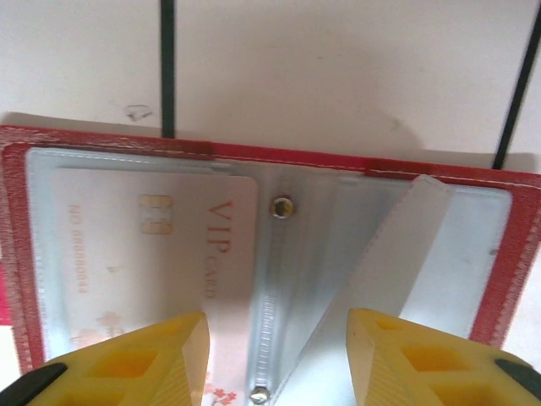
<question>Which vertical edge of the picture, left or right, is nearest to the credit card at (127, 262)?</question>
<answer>left</answer>
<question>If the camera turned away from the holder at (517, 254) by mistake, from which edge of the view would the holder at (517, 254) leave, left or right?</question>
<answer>right</answer>
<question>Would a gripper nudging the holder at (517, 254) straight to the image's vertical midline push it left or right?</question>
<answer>left</answer>
